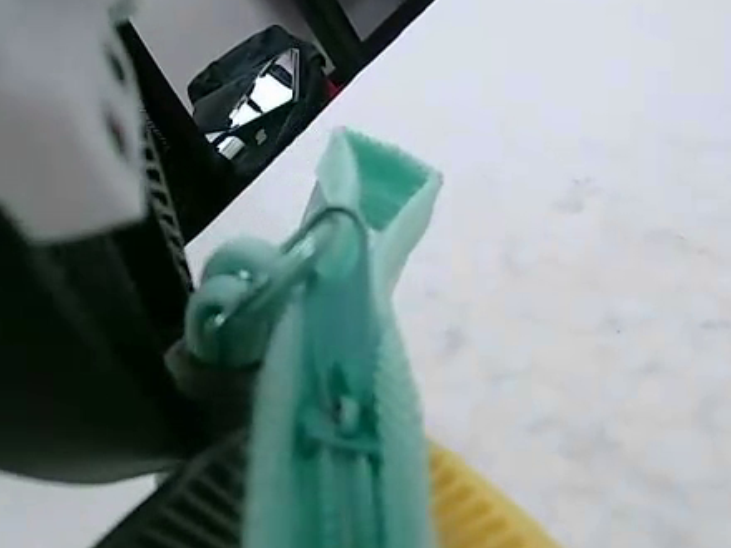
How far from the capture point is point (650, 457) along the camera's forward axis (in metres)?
0.215

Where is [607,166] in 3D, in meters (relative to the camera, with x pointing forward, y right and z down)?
(0.309, 0.098, -0.043)

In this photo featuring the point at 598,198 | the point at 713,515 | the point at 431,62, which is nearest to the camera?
the point at 713,515

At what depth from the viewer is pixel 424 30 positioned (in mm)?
475

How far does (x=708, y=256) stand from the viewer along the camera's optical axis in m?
0.253

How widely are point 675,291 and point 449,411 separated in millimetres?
84

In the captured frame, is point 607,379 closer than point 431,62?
Yes

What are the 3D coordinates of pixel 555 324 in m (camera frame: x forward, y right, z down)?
(0.263, 0.066, 0.018)

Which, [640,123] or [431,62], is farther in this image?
[431,62]

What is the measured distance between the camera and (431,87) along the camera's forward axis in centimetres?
42.1

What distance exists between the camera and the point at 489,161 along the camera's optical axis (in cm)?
34.9

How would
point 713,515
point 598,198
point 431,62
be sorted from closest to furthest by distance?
point 713,515 → point 598,198 → point 431,62

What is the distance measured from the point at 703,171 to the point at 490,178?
0.090 metres

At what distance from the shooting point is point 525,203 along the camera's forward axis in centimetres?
31.6

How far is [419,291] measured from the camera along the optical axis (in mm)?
309

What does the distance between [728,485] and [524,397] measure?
6.7cm

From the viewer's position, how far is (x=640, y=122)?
31.8 cm

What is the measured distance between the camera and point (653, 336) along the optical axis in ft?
0.793

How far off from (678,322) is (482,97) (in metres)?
0.187

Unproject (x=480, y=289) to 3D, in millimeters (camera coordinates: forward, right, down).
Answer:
(293, 45, 6)

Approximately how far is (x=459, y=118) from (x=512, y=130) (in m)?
0.037
